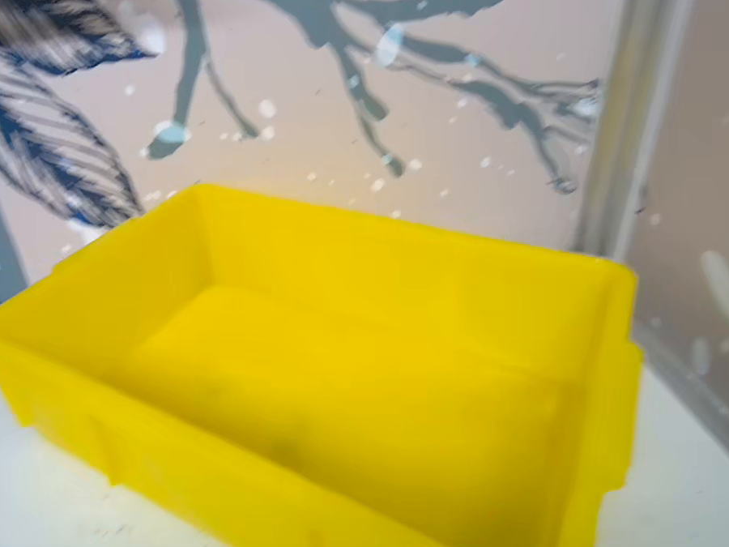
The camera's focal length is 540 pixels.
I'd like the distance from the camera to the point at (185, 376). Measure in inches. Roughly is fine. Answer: The depth is 17in.
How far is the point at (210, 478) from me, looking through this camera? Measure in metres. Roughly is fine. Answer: Somewhere near 0.28m.
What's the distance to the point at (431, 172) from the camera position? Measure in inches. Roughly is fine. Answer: About 21in from the camera.
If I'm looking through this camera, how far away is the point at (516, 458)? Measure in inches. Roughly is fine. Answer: Estimated at 14in.
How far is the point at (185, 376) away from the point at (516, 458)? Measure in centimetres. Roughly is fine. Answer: Best guess: 25cm.
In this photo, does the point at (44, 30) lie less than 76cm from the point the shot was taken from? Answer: Yes.
